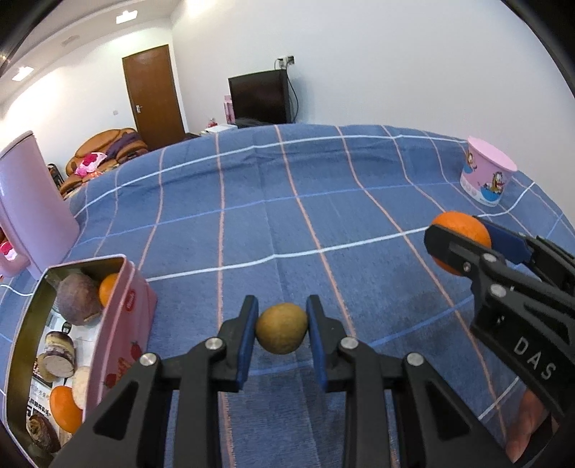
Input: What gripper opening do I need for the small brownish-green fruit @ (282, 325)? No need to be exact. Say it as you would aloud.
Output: Two centimetres
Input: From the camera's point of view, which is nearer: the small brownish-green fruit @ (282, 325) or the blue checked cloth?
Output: The small brownish-green fruit
